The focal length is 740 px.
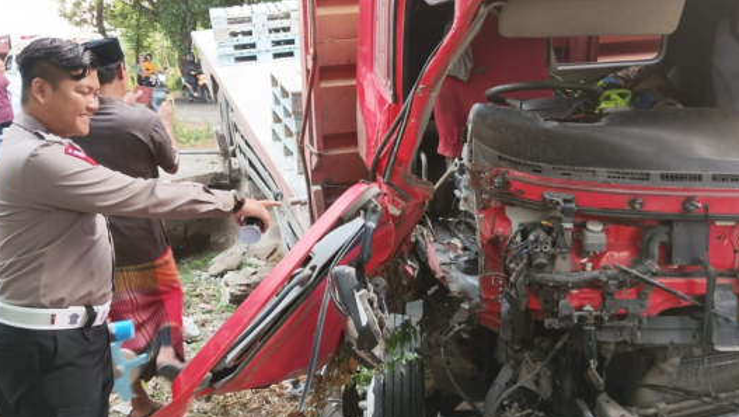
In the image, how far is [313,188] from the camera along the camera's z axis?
15.6 ft

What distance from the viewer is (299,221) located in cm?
550

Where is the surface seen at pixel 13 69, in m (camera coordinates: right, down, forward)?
(-5.31, -2.07, 10.90)

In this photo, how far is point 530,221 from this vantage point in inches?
114

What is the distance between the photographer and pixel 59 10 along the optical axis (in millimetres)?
22725

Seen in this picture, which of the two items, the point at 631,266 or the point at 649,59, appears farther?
the point at 649,59

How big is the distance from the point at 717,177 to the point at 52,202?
2.39 metres

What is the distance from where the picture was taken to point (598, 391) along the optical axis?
328 centimetres

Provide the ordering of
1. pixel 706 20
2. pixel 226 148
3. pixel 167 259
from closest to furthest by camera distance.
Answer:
pixel 706 20 < pixel 167 259 < pixel 226 148

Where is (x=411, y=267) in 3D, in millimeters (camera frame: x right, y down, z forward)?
(212, 297, 3775)

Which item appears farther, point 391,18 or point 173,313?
point 173,313

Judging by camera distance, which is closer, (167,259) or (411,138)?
(411,138)

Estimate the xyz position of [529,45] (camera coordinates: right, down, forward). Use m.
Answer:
(0.80, -0.81, 3.73)

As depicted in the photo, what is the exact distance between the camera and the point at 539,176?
2.88 m

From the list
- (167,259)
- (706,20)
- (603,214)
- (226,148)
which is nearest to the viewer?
(603,214)

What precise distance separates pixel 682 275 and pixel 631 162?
1.60ft

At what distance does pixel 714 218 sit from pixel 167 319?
9.08ft

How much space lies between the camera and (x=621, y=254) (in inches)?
115

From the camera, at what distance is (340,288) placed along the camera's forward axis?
269cm

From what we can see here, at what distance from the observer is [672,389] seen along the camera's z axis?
3.16m

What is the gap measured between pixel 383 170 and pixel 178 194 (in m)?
0.97

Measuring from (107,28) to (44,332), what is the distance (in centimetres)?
2223

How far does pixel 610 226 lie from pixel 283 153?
3.66 meters
